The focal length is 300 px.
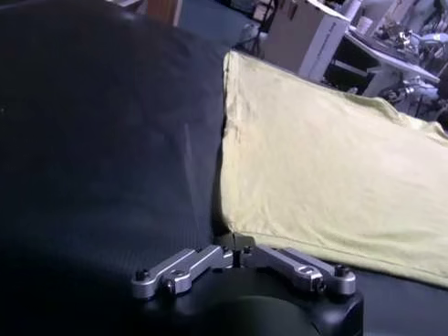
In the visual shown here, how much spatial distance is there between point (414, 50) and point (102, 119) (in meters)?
2.974

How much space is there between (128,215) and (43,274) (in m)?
0.067

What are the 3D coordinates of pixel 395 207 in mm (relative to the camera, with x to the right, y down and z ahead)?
(207, 48, 362)

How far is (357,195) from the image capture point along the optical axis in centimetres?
35.4

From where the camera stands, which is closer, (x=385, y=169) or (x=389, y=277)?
(x=389, y=277)

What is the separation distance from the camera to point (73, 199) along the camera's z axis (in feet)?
0.710

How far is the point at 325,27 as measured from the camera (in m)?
1.171

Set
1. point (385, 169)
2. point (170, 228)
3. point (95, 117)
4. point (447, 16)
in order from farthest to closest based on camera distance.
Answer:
point (447, 16) → point (385, 169) → point (95, 117) → point (170, 228)

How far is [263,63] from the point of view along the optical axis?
0.612 meters

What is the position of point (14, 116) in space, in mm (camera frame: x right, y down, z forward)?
(-185, -46, 262)

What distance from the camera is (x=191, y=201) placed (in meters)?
0.258

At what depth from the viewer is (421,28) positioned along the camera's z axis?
8.578 ft

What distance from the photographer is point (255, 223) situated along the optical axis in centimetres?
26.3

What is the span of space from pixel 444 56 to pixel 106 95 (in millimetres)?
3016

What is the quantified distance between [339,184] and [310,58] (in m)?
1.027

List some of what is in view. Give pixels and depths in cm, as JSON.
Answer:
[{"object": "T-shirt", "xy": [339, 155], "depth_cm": 41.7}]

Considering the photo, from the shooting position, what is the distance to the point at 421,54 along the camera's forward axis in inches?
102.21

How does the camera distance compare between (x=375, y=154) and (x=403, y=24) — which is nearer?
(x=375, y=154)
